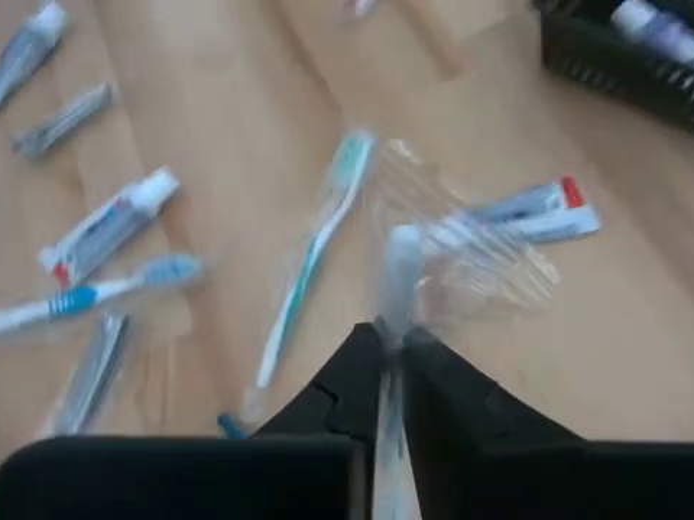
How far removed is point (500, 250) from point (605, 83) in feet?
0.383

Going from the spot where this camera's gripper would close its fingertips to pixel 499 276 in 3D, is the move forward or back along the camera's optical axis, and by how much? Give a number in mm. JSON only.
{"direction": "forward", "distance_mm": 150}

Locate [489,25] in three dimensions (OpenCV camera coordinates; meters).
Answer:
(0.097, -0.160, 0.318)

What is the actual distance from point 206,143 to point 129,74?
100 mm

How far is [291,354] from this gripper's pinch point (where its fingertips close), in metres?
0.164

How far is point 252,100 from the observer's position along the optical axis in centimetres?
33.1

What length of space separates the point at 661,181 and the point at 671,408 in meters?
0.124

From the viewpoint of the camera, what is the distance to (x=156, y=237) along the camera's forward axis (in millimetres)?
306

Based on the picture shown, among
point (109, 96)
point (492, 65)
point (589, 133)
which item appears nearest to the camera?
point (589, 133)

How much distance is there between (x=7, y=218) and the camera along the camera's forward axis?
1.090 feet

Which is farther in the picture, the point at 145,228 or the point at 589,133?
the point at 145,228

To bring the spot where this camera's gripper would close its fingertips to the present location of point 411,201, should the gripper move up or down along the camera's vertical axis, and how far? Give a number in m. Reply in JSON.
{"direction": "up", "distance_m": 0.054}

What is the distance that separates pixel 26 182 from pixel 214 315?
0.615ft

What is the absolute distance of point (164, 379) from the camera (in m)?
0.272

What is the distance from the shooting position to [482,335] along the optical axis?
9.83 inches

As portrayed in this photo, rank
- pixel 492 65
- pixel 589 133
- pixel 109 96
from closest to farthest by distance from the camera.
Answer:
1. pixel 589 133
2. pixel 492 65
3. pixel 109 96

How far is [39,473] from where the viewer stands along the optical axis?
0.034 metres

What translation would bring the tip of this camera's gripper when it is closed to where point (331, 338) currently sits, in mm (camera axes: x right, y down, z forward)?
(-20, 25, 154)

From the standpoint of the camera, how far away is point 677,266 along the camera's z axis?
24.4cm

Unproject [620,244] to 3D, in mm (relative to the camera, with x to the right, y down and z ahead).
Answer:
(149, -8, 253)

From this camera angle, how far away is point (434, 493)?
7.5 cm

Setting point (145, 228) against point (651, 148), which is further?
point (145, 228)

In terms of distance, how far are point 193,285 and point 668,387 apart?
0.864 ft

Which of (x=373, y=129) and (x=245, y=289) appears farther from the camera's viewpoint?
(x=373, y=129)

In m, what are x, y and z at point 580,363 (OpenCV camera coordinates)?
(0.119, 0.053, 0.237)

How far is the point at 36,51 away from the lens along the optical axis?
0.372 meters

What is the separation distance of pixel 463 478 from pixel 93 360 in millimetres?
268
